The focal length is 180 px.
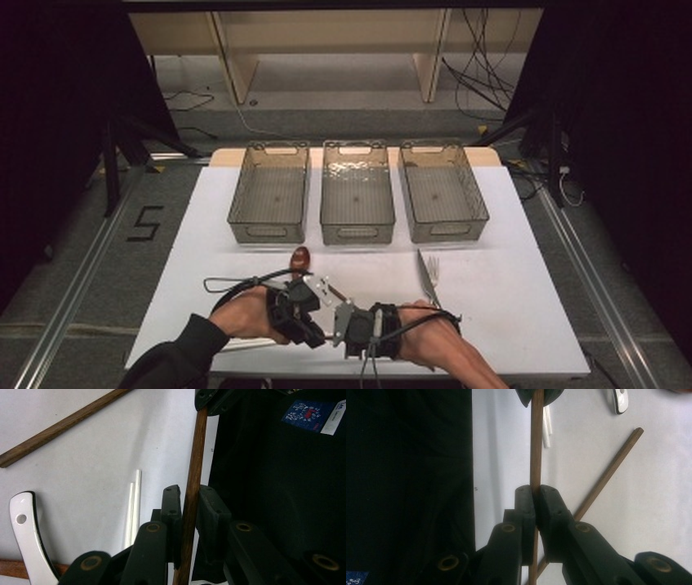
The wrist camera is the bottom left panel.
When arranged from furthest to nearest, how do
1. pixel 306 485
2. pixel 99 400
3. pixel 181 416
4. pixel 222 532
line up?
1. pixel 306 485
2. pixel 181 416
3. pixel 99 400
4. pixel 222 532

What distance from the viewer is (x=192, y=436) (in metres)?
0.17

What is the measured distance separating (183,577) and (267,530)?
0.16m

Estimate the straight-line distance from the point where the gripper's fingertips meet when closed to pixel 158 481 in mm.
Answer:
52

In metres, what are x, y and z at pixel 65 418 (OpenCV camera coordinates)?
(-0.086, -0.055, 0.141)

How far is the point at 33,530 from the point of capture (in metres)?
0.12

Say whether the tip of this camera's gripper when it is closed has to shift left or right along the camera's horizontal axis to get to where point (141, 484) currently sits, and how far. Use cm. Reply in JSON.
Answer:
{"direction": "left", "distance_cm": 3.7}

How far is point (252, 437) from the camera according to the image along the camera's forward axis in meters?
0.24

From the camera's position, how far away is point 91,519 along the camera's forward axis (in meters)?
0.14

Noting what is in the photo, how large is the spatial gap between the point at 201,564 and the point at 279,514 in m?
0.11

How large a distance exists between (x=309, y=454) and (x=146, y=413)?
188 mm

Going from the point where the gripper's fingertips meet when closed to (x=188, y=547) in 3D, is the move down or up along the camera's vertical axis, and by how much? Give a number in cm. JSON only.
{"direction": "down", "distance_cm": 2.2}

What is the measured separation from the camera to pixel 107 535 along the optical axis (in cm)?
14.5

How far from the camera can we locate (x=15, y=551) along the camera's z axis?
128mm

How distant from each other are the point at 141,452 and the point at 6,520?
0.367ft

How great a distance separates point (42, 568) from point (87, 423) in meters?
0.11

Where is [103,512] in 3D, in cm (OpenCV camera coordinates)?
(-5.7, 2.0, 14.5)

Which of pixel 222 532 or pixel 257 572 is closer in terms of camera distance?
pixel 257 572

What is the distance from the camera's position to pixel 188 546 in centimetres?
8.6

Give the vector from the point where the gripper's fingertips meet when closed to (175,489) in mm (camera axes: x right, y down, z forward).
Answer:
(-8, -6, -13)

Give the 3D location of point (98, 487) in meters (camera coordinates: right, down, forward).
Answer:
(-0.062, 0.000, 0.146)

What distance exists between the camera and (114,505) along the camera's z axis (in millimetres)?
148

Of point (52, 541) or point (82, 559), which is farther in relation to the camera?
point (52, 541)

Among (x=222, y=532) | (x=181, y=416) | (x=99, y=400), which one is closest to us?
(x=222, y=532)

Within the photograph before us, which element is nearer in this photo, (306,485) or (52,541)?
(52,541)

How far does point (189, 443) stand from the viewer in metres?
0.17

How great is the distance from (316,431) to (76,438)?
0.842ft
